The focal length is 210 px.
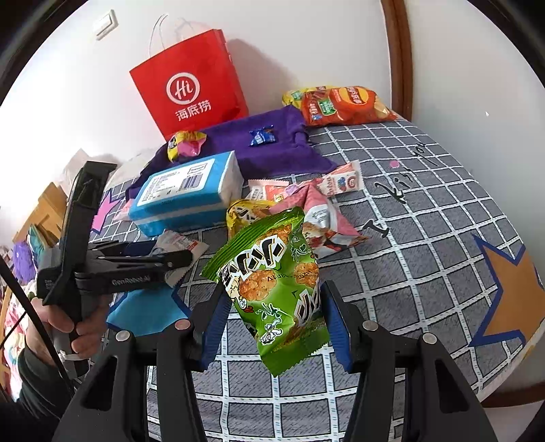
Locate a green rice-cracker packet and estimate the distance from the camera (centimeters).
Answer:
(276, 289), 9.0 centimeters

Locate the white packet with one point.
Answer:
(180, 245)

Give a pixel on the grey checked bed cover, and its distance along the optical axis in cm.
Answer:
(408, 272), 16.1 cm

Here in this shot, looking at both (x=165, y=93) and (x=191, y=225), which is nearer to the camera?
(x=191, y=225)

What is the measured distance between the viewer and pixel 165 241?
0.230 metres

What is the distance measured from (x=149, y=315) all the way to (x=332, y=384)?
0.647 feet

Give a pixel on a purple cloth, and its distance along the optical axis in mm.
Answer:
(261, 160), 285 mm

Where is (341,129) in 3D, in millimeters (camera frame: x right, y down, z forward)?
(127, -200, 361)

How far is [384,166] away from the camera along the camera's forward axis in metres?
0.266

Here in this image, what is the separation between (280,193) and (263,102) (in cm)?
44.1

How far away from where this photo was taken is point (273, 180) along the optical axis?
0.886ft

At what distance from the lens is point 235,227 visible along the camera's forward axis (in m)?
0.172

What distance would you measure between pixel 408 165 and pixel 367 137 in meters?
0.109

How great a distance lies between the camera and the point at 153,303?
197 mm

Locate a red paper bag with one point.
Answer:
[191,91]

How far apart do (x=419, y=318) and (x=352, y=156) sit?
0.816 ft

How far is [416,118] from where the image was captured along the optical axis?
469mm

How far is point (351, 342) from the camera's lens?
0.218 feet

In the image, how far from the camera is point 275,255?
9.6 centimetres

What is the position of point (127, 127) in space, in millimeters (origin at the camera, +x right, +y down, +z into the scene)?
(-499, -349, 503)

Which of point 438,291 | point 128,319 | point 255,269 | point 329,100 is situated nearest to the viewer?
point 255,269

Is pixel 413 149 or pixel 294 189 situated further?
pixel 413 149
